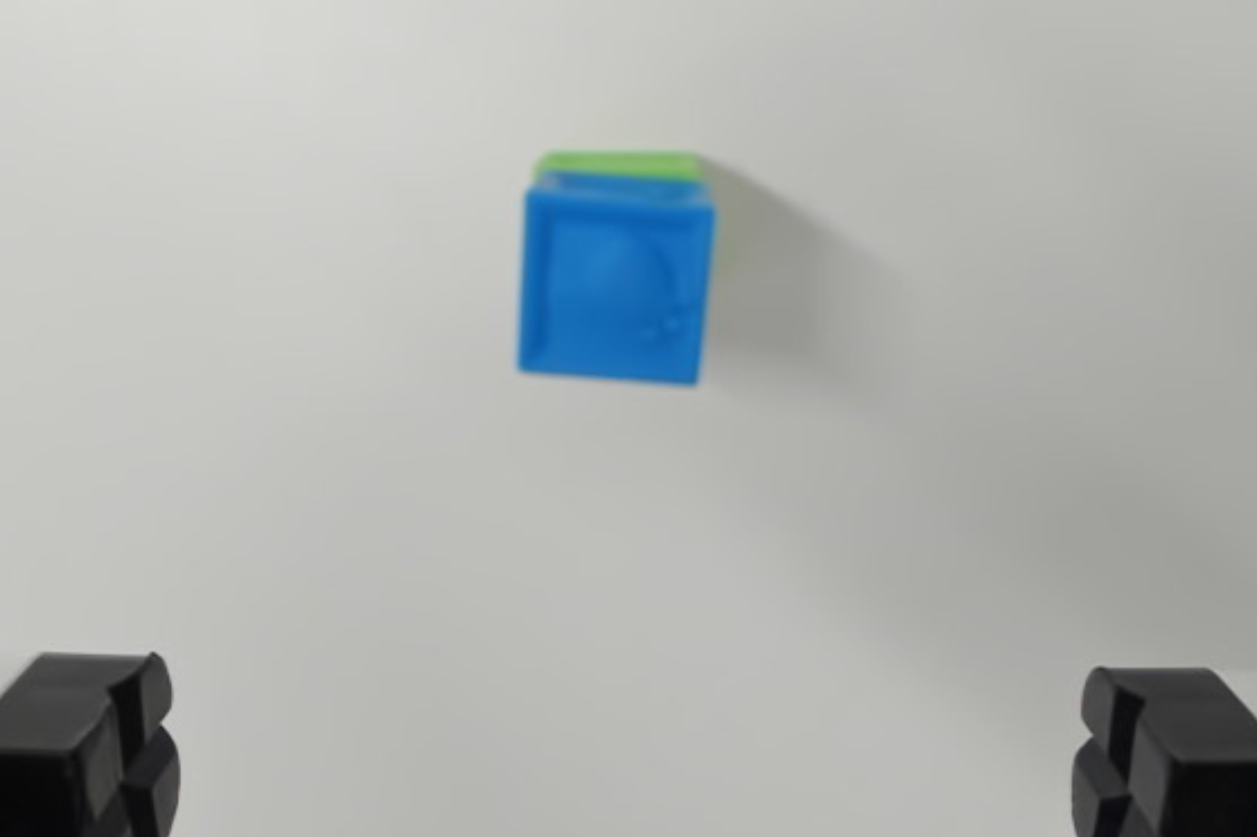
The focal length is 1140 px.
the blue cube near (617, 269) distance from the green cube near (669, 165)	0.075 m.
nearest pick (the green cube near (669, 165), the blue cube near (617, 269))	The blue cube.
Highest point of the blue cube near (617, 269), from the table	0.102 m.
